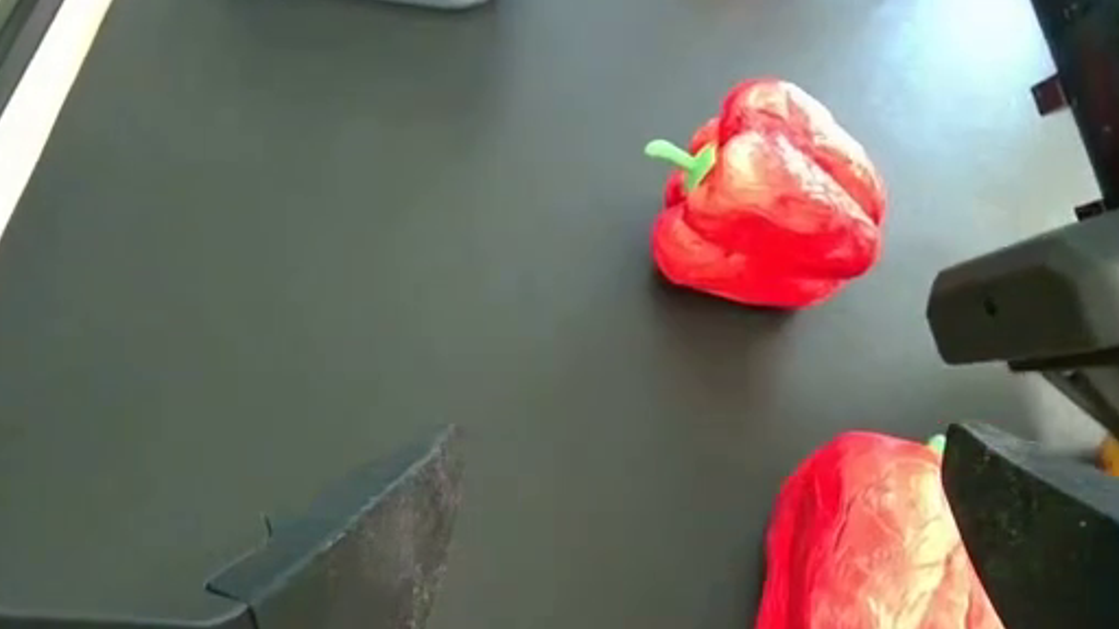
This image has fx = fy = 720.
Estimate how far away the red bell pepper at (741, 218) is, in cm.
25.1
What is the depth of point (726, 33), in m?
0.372
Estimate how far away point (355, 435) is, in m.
0.225
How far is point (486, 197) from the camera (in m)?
0.284
